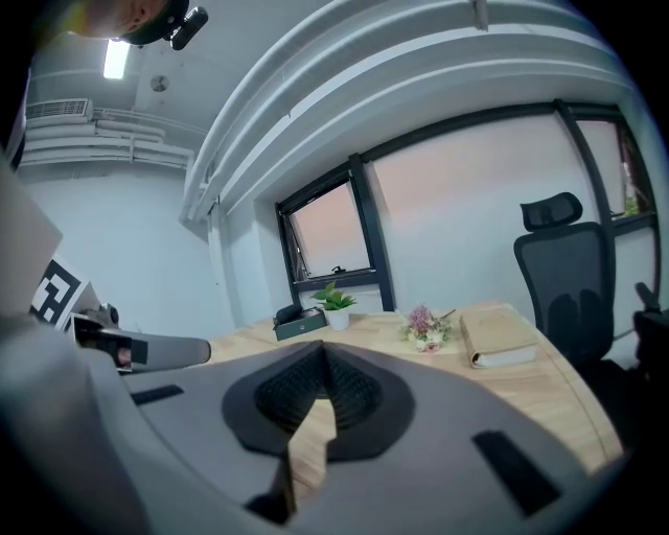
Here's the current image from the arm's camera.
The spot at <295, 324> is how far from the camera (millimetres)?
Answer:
Depth: 676 mm.
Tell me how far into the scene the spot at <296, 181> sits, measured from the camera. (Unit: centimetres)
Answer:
The depth is 122.3 cm.
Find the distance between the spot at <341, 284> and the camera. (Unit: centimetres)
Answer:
Depth: 125.9 cm.
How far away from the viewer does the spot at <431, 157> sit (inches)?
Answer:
It's roughly 31.2 in from the lens.
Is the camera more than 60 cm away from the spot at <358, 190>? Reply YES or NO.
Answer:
YES
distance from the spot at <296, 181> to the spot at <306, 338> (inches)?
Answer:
Approximately 47.1 in.
